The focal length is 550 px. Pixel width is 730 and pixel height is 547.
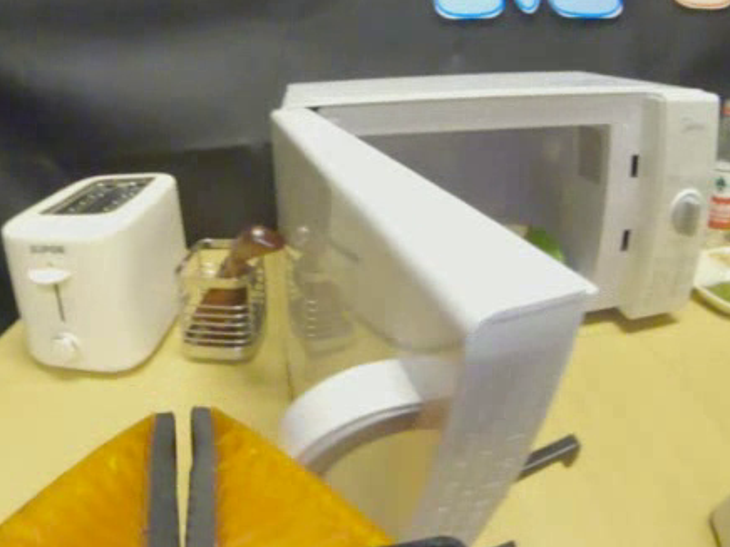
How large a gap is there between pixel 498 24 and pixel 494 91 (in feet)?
1.384

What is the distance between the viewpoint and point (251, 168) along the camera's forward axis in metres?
0.742

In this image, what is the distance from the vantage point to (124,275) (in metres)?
0.445

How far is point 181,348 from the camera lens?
20.43 inches

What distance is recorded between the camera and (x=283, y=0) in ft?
2.155

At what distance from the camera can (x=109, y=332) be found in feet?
1.492

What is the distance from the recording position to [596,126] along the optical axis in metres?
0.470

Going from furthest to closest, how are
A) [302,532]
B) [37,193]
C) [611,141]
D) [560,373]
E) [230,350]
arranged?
1. [37,193]
2. [230,350]
3. [611,141]
4. [560,373]
5. [302,532]

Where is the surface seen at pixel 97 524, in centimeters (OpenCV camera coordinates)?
(-4.7, 6.1, 8.9)

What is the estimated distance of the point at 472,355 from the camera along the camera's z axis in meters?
0.131

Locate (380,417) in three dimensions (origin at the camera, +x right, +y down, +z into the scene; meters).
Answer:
(0.007, 0.048, 0.156)

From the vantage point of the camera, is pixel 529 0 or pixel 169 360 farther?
pixel 529 0

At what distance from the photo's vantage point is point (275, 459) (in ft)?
0.423

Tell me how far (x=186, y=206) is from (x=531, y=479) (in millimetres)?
621

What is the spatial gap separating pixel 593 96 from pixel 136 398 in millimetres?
510

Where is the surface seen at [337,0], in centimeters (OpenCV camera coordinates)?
(-1.5, -43.4, 67.6)

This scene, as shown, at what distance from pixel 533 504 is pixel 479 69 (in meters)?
0.681

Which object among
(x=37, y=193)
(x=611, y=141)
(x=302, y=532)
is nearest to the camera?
(x=302, y=532)

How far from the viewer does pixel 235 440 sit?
0.446ft

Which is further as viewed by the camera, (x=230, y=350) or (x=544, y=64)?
(x=544, y=64)

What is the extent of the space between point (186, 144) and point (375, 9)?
36.2 cm

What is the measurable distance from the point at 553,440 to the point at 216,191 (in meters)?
0.588

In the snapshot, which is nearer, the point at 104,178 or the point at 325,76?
the point at 104,178
